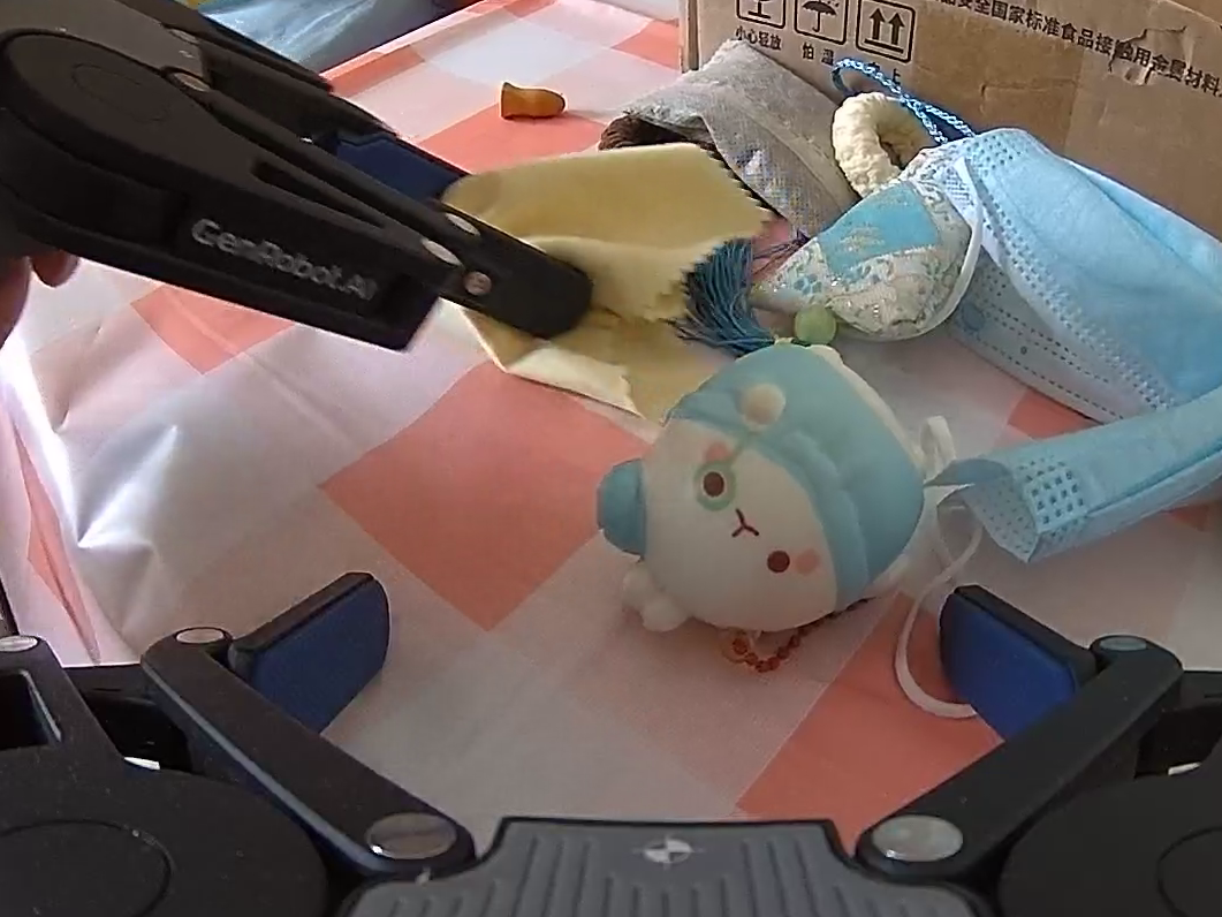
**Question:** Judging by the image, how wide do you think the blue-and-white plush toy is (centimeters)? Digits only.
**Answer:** 5.5

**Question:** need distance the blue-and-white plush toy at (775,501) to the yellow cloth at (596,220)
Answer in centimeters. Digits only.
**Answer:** 9.0

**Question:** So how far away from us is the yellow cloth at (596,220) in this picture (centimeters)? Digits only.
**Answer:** 18.9

